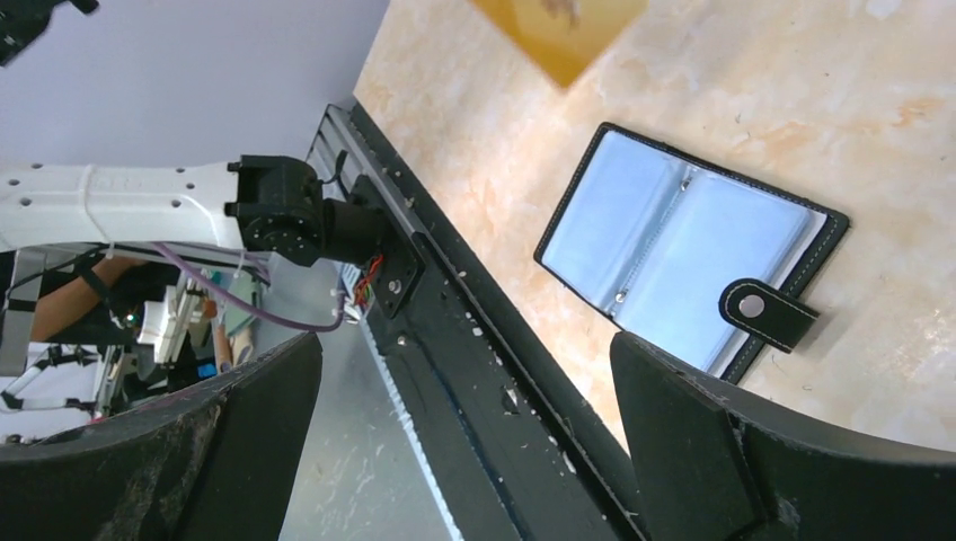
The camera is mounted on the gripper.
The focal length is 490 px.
Prompt: Say whether the holder located at <676, 259> is less than 66 mm from the pincer tips. Yes or no?
Response: No

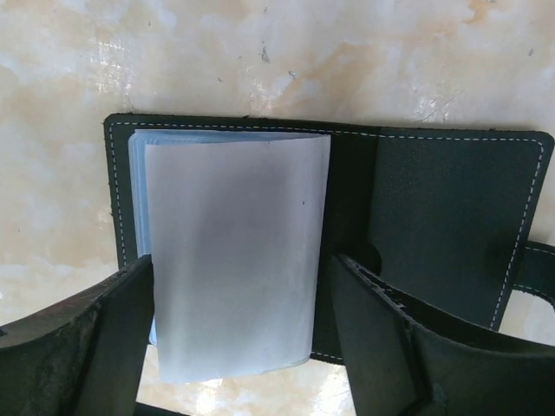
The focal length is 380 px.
Prompt: Say whether the card holder located at <441, 199> is less than 140 mm from the pincer tips. Yes or no?
Response: Yes

